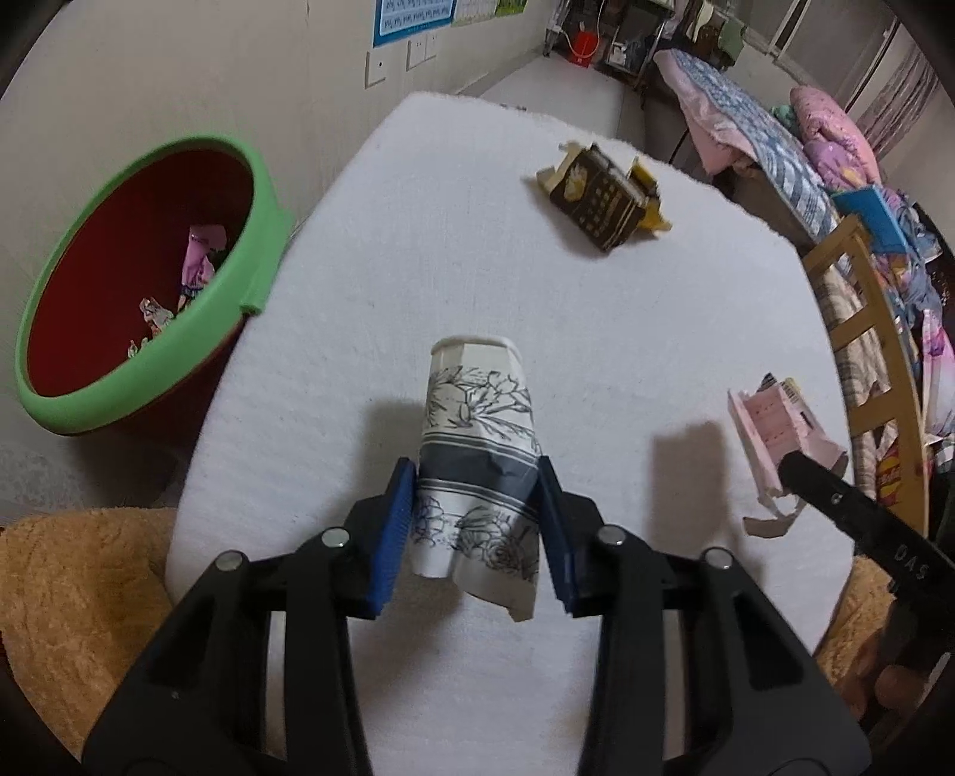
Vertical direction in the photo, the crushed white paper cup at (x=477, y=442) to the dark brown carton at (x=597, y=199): up.
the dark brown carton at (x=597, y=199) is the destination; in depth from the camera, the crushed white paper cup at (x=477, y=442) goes farther
